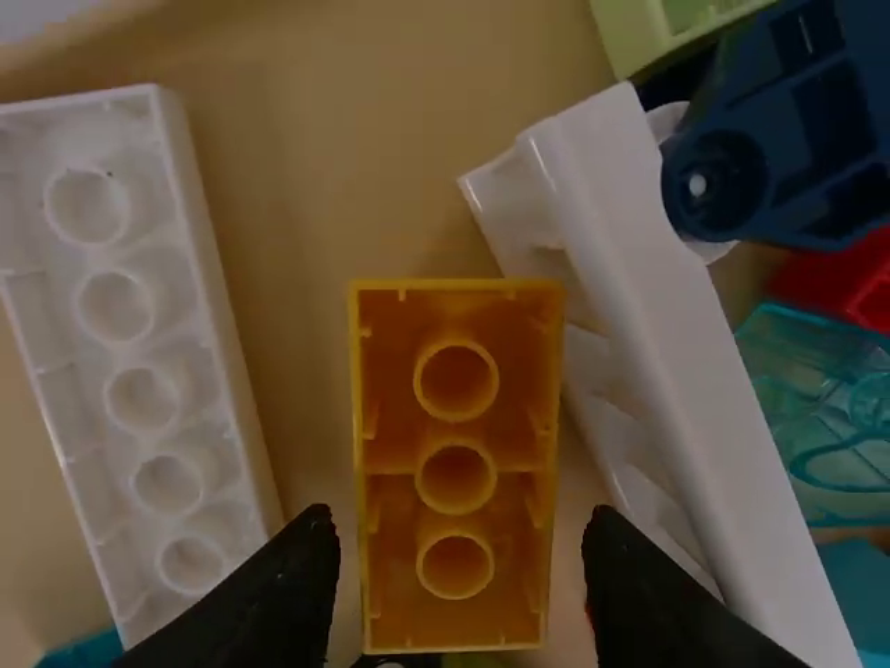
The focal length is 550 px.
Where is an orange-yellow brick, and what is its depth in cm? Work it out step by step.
Position in the image: (456, 480)
Opposite edges: (355, 466), (555, 466)
Apparent span = 555 - 355 = 200 px
Physical span ≈ 3.1 cm
Depth = focal length × physical span / apparent span = 550 × 3.1 / 200 = 8.5 cm
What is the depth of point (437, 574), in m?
0.087
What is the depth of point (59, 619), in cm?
11.4
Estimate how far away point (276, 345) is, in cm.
10.4
